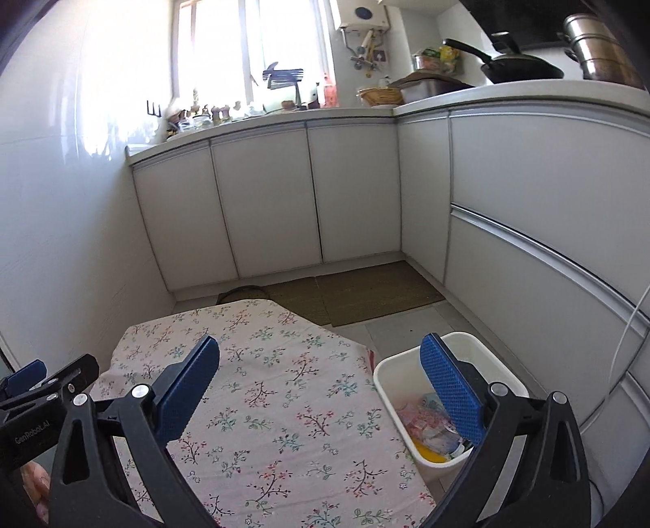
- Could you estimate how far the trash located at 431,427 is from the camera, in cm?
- Close to 41 centimeters.
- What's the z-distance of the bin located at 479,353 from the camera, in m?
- It's about 0.38 meters away.
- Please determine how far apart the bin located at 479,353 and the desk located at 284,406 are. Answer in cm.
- Just about 36 centimeters.
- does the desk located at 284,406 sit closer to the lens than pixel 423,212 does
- Yep.
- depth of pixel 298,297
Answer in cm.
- Around 110 centimeters.
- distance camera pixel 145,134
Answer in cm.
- 91 centimeters from the camera.
